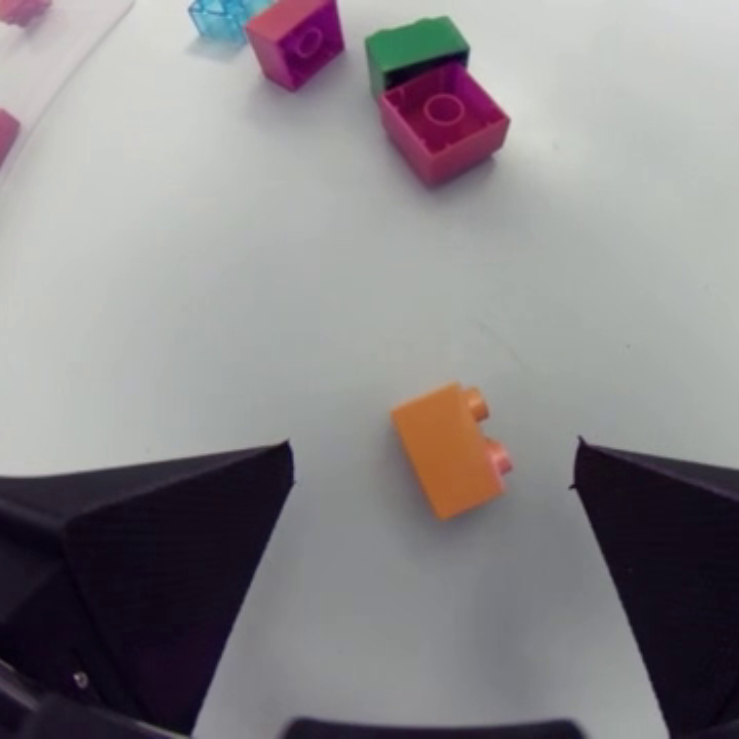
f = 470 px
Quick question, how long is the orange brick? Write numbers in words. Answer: Three centimetres
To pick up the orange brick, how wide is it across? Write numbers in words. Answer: Two centimetres
